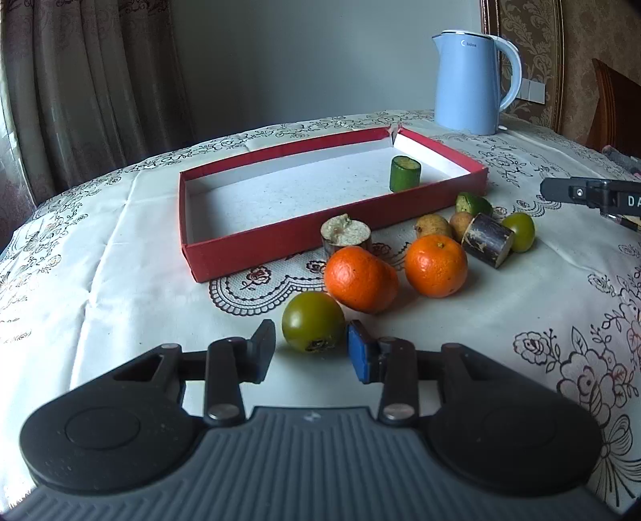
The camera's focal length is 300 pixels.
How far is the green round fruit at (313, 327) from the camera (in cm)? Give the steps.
Real size: about 3.0 cm
Opposite edges: (313, 291), (313, 352)
Size in the image = 352 - 291 = 61 px
Depth = focal length * real size / size in the image = 300 * 3.0 / 61 = 14.8 cm
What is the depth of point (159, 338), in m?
0.173
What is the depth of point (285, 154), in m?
0.374
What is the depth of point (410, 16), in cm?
80.6
